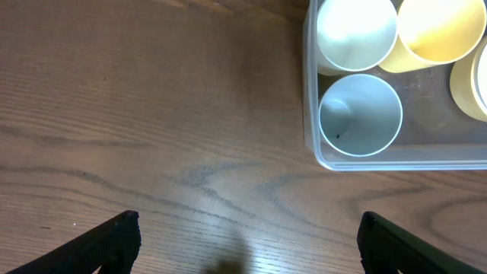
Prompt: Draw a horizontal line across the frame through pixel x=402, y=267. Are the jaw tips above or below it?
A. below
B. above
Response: B. above

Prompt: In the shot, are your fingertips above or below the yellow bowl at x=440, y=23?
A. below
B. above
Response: A. below

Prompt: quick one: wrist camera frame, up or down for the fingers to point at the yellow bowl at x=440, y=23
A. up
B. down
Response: A. up

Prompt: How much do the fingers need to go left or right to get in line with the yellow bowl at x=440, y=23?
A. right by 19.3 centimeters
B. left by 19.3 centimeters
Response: A. right by 19.3 centimeters

